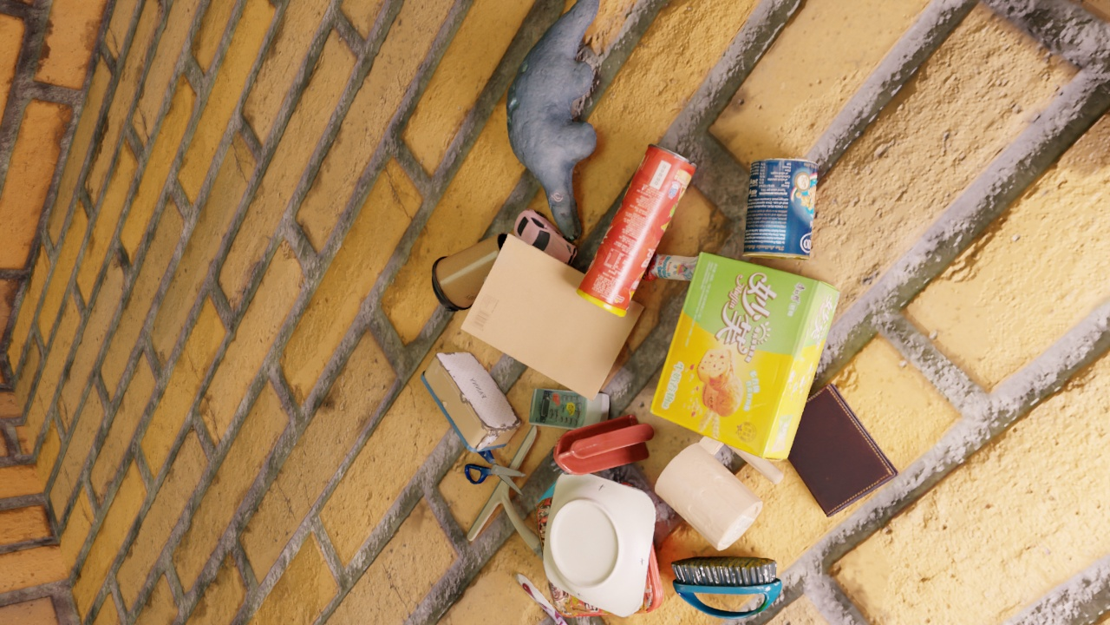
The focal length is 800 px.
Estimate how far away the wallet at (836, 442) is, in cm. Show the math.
Endpoints: (806, 402), (871, 491)
Real span: about 12.6 cm
Span in pixels = sqrt((871 - 806)^2 + (491 - 402)^2) = 110 px
Distance from the camera = focal length * real span / span in pixels = 800 * 12.6 / 110 = 91.6 cm
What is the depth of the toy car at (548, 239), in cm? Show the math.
Endpoints: (515, 219), (576, 251)
Real span: about 10.2 cm
Span in pixels = sqrt((576 - 515)^2 + (251 - 219)^2) = 69 px
Distance from the camera = focal length * real span / span in pixels = 800 * 10.2 / 69 = 118.3 cm
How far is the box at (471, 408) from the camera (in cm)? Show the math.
Endpoints: (439, 352), (501, 447)
Real span: about 17.7 cm
Span in pixels = sqrt((501 - 439)^2 + (447 - 352)^2) = 113 px
Distance from the camera = focal length * real span / span in pixels = 800 * 17.7 / 113 = 125.3 cm
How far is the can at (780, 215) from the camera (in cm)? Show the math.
Endpoints: (780, 158), (780, 258)
Real span: about 11.4 cm
Span in pixels = 258 - 158 = 100 px
Distance from the camera = focal length * real span / span in pixels = 800 * 11.4 / 100 = 91.2 cm
